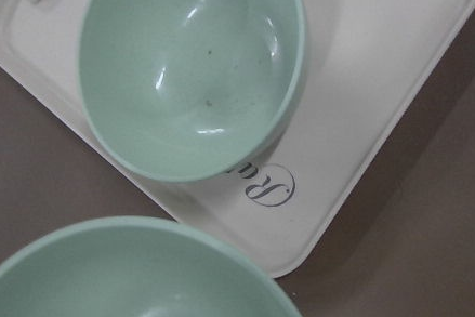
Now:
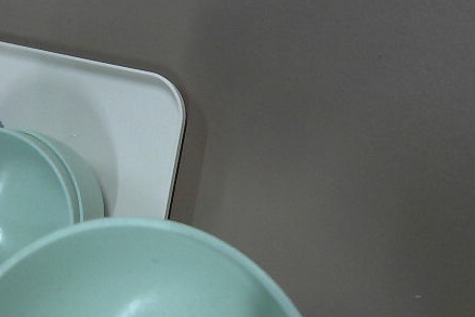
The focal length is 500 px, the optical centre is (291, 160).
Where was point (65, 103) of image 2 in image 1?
out of view
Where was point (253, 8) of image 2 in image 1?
out of view
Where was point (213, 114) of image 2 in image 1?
out of view
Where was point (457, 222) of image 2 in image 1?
out of view
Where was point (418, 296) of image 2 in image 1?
out of view
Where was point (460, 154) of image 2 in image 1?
out of view
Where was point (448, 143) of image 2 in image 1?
out of view
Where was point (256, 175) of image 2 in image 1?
out of view
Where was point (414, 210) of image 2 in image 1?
out of view
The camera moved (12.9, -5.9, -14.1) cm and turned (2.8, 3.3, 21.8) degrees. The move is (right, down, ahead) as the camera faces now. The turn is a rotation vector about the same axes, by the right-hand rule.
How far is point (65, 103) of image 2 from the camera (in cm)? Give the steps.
Match in image 1: out of view, so can't triangulate
Depth by eye ~ 43.7 cm
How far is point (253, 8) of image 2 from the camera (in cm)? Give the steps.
Match in image 1: out of view, so can't triangulate
Depth by eye ~ 38.0 cm
